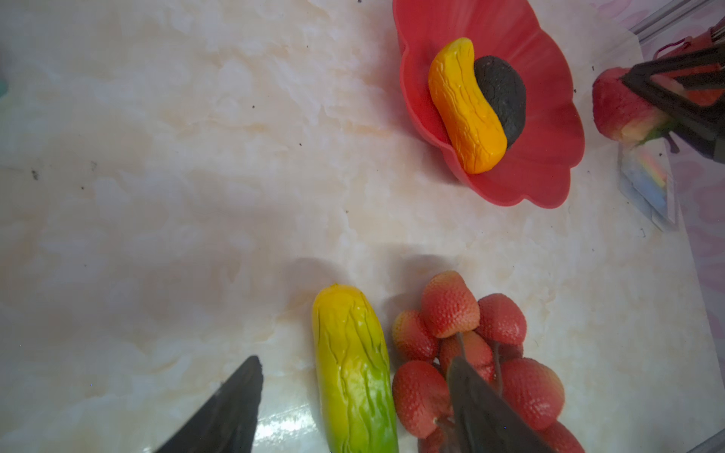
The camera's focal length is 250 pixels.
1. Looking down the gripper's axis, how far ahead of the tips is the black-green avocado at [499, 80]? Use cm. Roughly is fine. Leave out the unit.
23
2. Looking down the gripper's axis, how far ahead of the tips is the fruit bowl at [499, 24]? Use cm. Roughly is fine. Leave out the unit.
30
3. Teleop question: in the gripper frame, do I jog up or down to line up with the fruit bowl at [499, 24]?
up
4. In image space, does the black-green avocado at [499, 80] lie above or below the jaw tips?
above
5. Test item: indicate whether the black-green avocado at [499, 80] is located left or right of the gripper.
right
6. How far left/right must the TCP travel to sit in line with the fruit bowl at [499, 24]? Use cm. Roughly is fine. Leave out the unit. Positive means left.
-18
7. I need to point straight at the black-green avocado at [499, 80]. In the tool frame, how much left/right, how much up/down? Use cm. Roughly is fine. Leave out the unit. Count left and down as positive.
(-15, -10)
